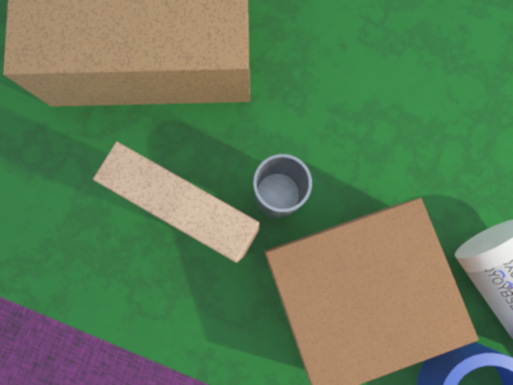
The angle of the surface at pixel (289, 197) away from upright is 90 deg.
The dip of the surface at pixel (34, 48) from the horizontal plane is 0 deg.
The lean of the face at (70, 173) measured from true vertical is 90 deg.
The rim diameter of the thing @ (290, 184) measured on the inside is 4.4 cm.
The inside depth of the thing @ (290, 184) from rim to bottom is 7.9 cm.
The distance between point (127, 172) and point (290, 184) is 19.5 cm.
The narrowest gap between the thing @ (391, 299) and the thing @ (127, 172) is 1.5 cm.
